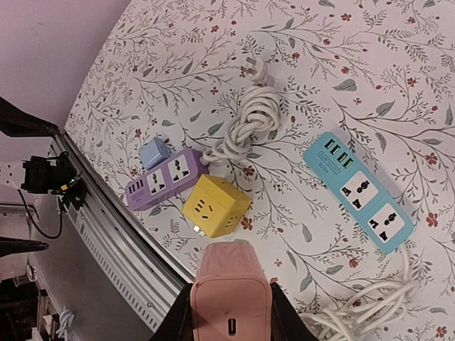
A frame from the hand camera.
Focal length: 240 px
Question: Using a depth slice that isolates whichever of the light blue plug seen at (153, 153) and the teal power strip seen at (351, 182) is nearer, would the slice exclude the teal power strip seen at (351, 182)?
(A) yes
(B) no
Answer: (B) no

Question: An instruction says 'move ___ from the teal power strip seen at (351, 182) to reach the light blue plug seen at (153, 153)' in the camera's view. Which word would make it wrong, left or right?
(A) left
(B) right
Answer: (B) right

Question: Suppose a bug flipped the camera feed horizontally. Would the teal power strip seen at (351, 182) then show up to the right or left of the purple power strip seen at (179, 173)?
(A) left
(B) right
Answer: (A) left

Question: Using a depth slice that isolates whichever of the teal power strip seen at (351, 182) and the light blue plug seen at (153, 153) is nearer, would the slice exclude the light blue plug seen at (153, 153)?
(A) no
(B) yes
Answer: (B) yes

